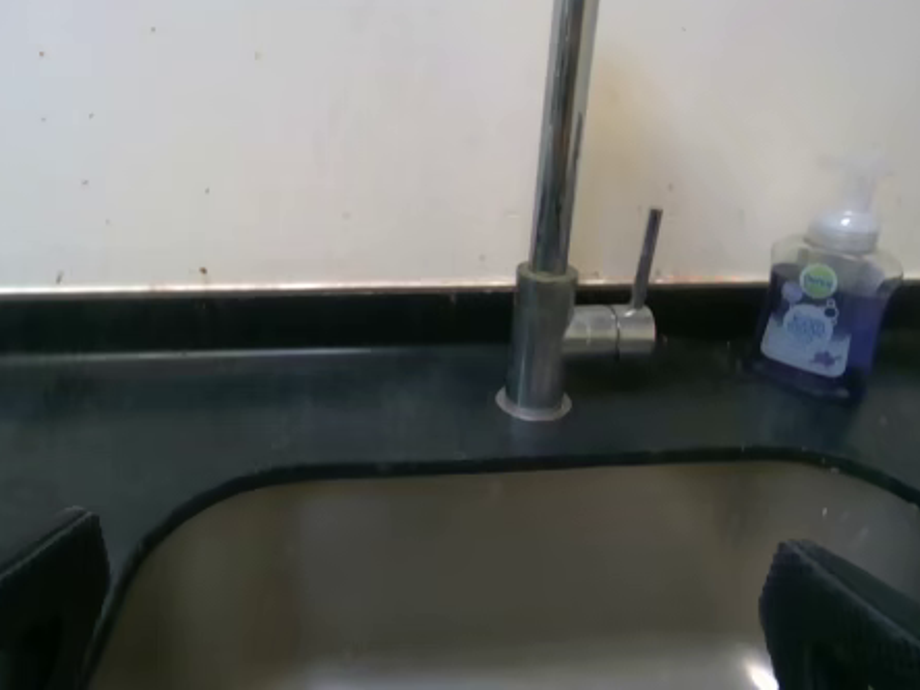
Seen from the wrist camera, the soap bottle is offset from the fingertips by 25.5 centimetres to the right.
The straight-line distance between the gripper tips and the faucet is 32.3 centimetres.
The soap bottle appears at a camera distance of 43.9 centimetres.
